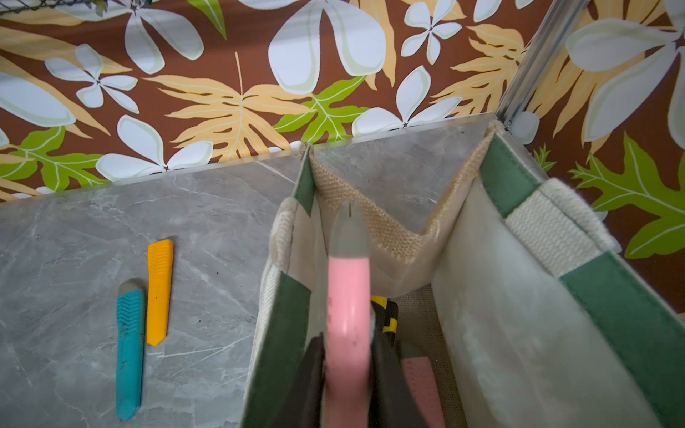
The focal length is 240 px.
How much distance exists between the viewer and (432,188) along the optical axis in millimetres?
415

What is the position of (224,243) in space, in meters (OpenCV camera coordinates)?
(-0.185, 0.045, 0.381)

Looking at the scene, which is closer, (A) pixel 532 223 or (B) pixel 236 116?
(A) pixel 532 223

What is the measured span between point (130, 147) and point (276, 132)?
10.41 inches

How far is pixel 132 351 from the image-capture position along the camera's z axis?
298 mm

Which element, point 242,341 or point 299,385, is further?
point 242,341

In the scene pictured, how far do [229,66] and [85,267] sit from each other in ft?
1.204

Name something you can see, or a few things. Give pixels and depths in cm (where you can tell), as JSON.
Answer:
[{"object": "teal art knife", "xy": [128, 348], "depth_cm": 29.9}, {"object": "pink art knife", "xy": [348, 295], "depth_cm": 7.5}, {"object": "pouch", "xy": [607, 303], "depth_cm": 11.1}, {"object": "folded jute end panel", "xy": [371, 222]}]

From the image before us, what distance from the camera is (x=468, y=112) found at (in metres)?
0.526

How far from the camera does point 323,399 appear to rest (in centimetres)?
7.3

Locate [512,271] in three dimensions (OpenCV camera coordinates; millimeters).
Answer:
(112, 35, 157)

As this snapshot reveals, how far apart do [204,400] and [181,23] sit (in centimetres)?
44.1

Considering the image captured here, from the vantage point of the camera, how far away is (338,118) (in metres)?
0.476

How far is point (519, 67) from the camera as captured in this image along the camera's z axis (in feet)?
1.508

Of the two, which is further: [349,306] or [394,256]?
[394,256]

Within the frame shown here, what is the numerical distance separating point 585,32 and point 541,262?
1.495 feet

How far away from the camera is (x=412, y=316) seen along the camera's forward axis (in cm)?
30.7

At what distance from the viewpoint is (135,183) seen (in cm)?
45.7
